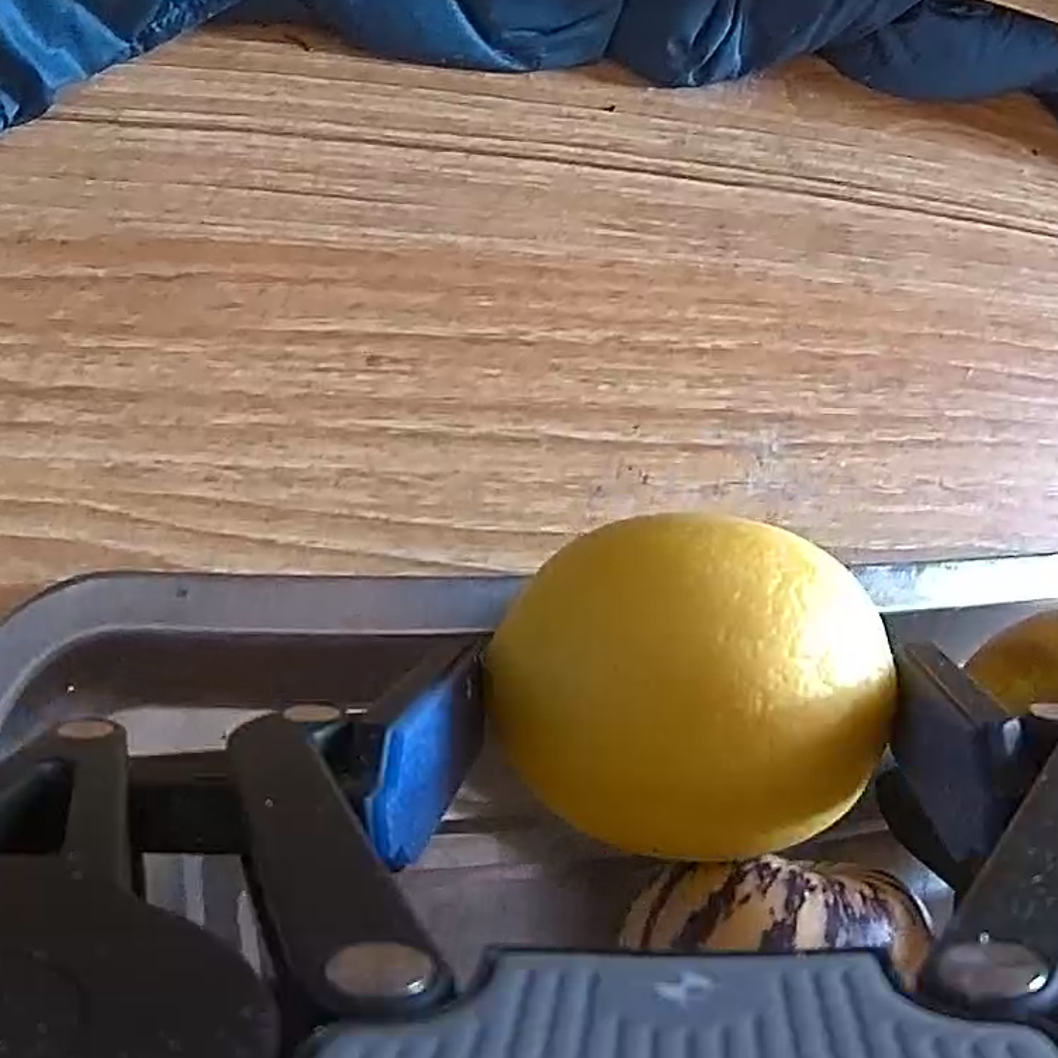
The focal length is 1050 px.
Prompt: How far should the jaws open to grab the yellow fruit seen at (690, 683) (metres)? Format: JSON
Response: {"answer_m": 0.055}

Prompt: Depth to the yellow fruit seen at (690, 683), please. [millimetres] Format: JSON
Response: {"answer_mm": 124}

